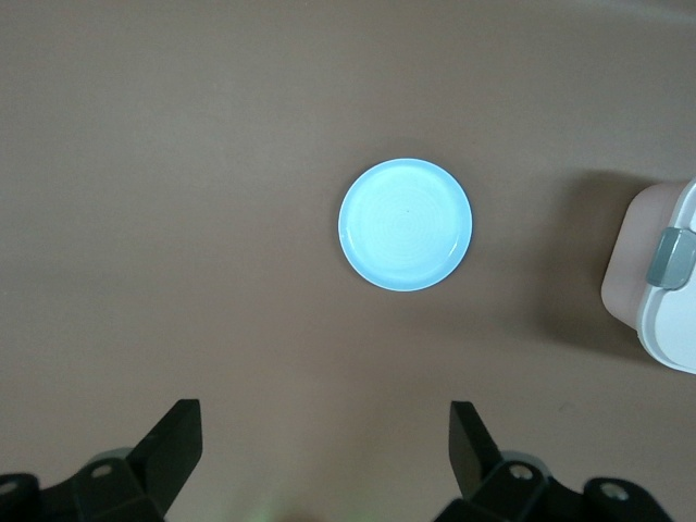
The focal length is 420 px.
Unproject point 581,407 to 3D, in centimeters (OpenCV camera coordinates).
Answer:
(35.4, 21.8, 64.4)

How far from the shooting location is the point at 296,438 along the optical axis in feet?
2.21

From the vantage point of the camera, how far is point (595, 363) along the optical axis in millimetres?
631

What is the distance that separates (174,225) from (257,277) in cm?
14.4

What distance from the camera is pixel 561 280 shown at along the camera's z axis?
0.61 meters

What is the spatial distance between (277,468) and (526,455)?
1.312 ft

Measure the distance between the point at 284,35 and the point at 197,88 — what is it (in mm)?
142

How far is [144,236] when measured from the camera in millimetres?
627

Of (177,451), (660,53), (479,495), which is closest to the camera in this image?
(479,495)

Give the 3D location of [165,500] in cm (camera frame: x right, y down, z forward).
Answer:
(-5.4, 6.8, 12.2)

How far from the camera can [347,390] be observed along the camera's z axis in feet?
2.15

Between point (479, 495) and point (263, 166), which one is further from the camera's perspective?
point (263, 166)

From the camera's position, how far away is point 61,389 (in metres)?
0.68

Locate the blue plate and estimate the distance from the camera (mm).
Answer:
(405, 225), 604 mm

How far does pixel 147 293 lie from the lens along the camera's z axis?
2.107ft

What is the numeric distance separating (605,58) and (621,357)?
0.43m

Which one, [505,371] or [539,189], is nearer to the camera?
[539,189]

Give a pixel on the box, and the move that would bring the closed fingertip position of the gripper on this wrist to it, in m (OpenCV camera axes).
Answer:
(663, 283), offset (0.346, -0.043, 0.285)

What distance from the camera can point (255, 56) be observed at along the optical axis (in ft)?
1.89
